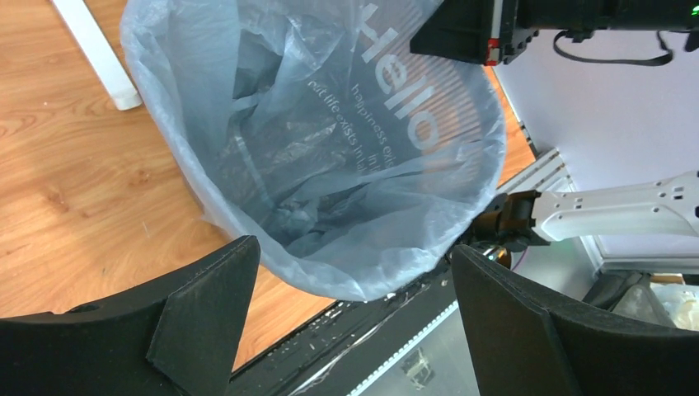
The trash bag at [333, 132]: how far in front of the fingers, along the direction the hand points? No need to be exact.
26 centimetres.
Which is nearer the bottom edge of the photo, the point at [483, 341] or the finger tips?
The point at [483, 341].
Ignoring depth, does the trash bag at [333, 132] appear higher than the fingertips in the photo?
Yes.
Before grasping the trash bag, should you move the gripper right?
No.
